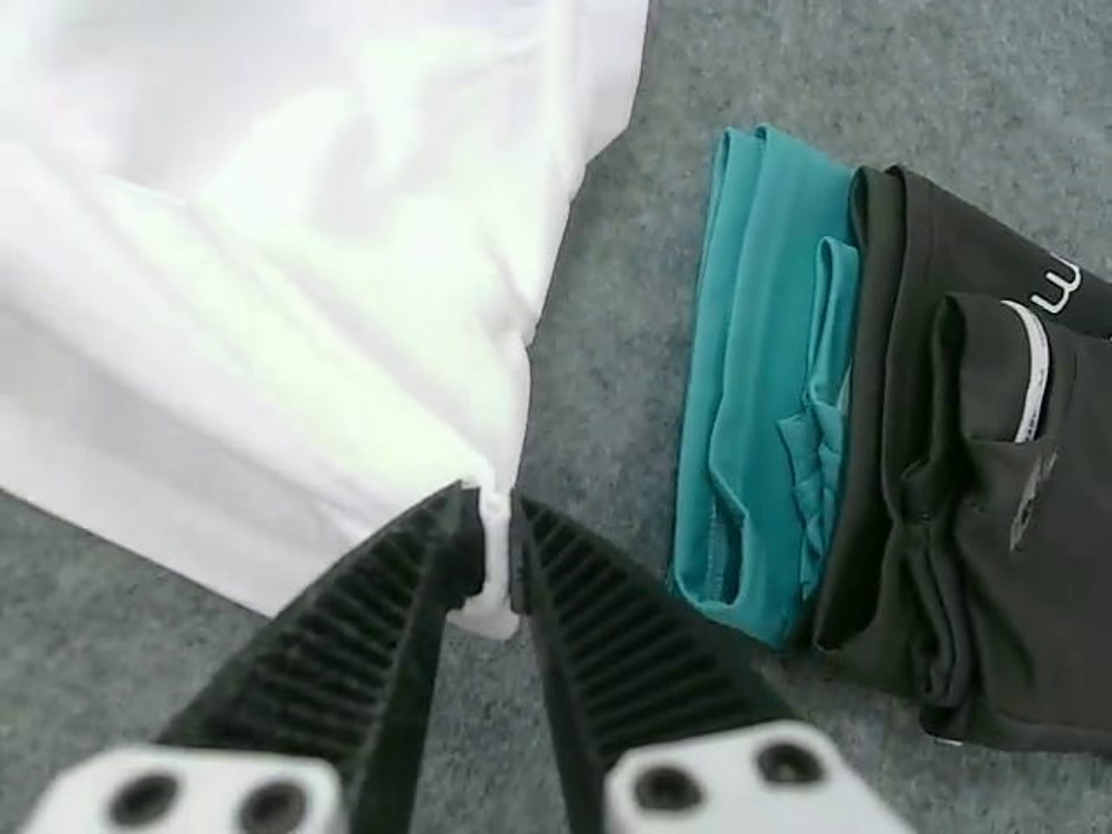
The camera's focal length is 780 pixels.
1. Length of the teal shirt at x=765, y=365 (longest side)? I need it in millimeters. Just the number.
146
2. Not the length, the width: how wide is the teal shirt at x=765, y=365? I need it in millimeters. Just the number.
45
